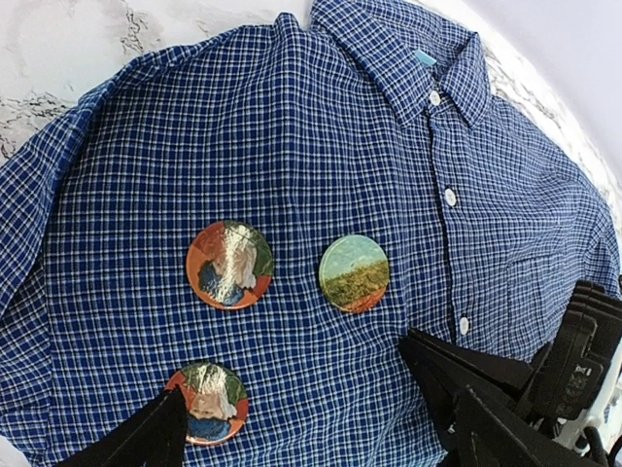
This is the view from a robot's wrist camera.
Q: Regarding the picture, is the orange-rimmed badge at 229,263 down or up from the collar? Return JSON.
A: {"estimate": "down"}
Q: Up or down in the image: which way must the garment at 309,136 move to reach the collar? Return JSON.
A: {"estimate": "up"}
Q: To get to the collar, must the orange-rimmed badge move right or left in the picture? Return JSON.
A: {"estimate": "right"}
